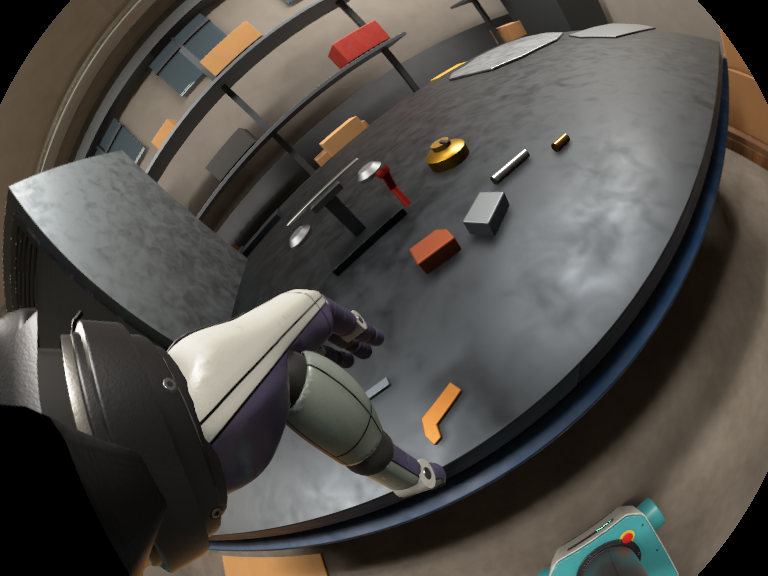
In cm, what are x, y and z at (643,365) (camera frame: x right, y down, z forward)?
(98.4, 29.4, 58.2)

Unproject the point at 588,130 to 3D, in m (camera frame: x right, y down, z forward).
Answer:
(0.352, -0.271, 0.281)

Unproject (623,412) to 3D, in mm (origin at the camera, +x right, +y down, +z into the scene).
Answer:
(865, 450, 557)

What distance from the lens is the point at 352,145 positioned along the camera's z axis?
131.0cm

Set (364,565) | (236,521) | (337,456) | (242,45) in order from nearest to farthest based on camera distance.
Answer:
(337,456)
(236,521)
(364,565)
(242,45)

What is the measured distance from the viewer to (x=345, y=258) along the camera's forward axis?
0.47 meters

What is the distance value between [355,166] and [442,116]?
392mm

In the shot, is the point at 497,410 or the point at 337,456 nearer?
the point at 337,456

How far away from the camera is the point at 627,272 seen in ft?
0.54

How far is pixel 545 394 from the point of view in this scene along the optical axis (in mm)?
170

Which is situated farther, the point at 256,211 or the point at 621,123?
the point at 256,211

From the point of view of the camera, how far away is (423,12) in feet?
6.56

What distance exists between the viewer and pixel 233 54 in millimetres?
1271

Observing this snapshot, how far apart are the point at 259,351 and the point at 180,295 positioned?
0.91 m

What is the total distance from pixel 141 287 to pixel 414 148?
0.94m

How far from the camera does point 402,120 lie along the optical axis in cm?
99.9

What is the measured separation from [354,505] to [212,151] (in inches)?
139.56

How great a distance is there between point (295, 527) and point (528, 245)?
0.49m

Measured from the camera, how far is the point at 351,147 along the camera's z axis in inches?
50.56

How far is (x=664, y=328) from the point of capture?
0.57 m

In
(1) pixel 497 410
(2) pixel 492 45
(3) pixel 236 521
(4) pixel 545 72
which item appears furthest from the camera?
(2) pixel 492 45

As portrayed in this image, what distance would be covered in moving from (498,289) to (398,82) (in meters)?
3.45
